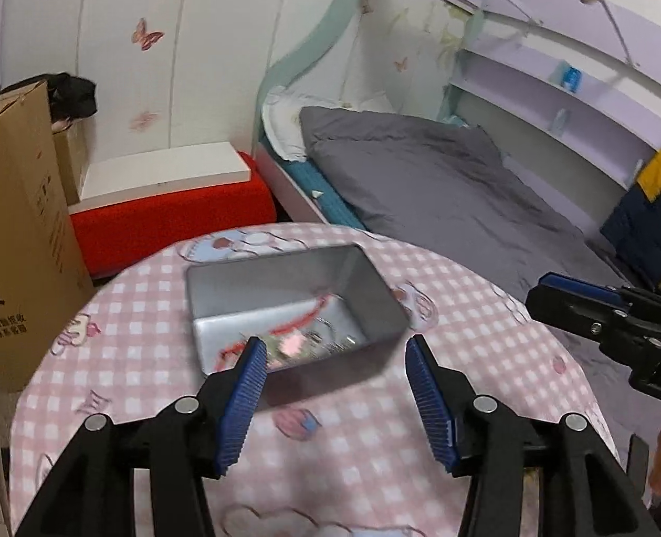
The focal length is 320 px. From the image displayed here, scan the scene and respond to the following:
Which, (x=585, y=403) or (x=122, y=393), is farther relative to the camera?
(x=585, y=403)

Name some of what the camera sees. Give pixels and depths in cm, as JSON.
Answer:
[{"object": "pink checked cloth", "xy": [334, 473], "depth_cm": 19.0}, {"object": "grey metal box", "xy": [376, 299], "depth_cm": 25.7}]

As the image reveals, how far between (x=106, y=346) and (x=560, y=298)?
31.0 cm

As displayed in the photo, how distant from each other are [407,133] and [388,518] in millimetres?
1365

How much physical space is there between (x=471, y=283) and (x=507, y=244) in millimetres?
601

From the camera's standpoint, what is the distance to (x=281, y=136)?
3.891ft

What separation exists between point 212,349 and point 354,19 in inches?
58.79

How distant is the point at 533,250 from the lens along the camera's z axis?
33.77 inches

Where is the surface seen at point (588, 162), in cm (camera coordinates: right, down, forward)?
(121.2, -49.2, 110.6)

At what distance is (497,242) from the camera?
86.1cm

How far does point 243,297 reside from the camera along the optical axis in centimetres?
26.0

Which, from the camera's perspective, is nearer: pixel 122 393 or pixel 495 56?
pixel 122 393

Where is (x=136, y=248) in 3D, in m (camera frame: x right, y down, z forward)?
(-0.687, -0.069, 1.003)

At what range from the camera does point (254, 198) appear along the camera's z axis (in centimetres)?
115.2

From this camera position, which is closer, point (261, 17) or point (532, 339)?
point (532, 339)

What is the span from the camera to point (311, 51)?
1.161 meters

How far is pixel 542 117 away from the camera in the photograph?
1240 mm

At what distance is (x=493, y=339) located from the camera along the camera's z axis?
31.2 centimetres
